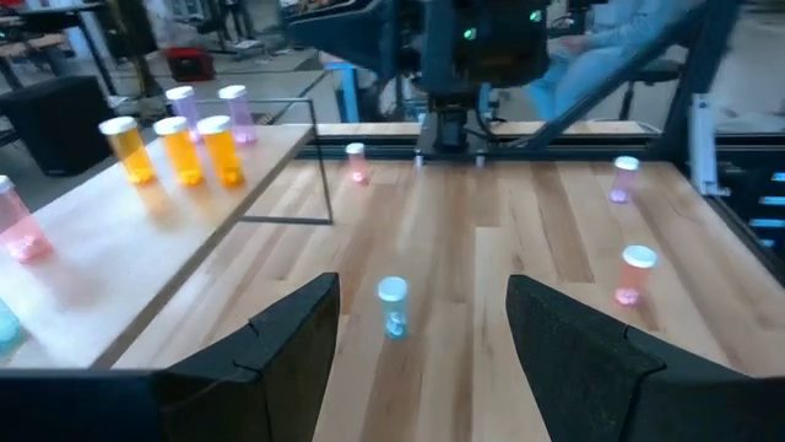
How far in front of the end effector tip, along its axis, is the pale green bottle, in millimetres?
226
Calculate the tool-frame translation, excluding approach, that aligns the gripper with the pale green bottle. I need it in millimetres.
14 left / 142 down
